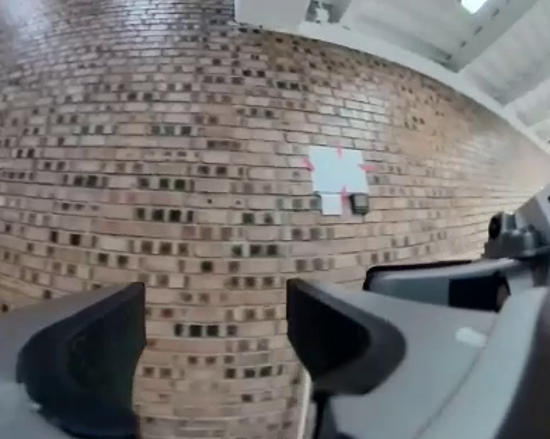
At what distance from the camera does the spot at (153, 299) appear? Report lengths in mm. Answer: The spot at (153, 299) sits about 670mm away.
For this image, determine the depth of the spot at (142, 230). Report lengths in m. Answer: That's 0.678m.
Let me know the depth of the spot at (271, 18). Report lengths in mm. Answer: The depth is 917mm.
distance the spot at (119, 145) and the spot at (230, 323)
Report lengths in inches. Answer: That's roughly 32.5in.
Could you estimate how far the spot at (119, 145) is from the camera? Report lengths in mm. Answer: Around 666mm.
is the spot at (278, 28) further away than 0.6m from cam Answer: yes
